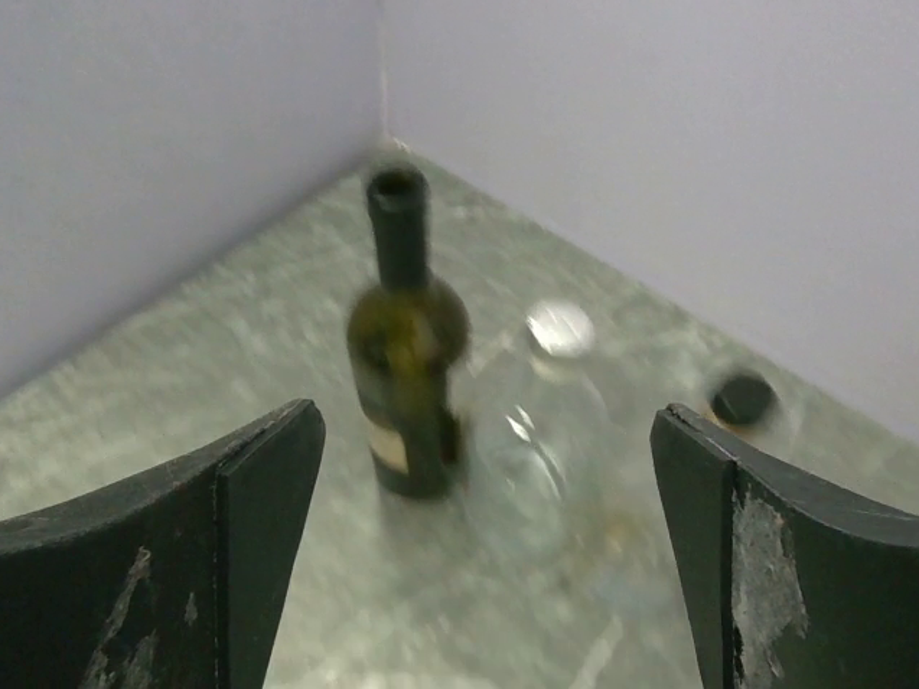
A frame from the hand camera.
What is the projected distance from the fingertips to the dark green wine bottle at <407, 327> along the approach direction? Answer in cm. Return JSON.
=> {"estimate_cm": 14.7}
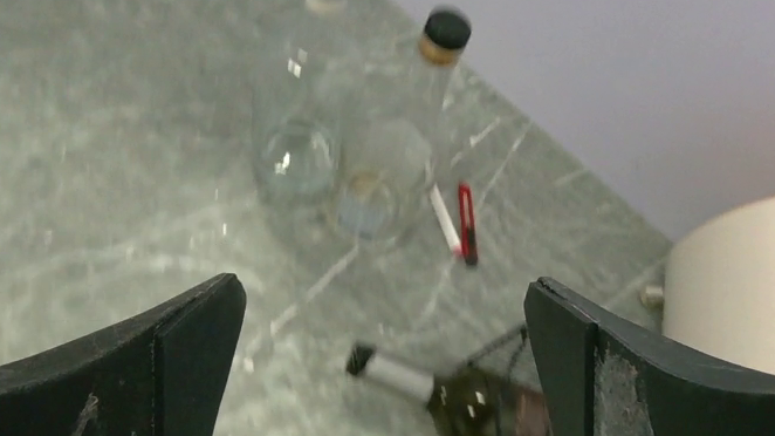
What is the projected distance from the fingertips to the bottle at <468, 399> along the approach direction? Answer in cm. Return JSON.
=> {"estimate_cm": 7.1}
